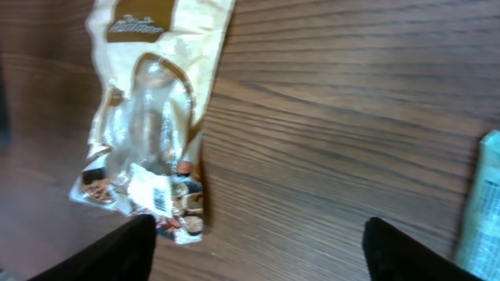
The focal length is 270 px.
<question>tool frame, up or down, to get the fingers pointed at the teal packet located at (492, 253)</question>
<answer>down</answer>
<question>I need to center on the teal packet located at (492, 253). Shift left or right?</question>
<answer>right</answer>
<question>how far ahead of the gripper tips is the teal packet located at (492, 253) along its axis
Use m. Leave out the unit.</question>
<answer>0.02</answer>
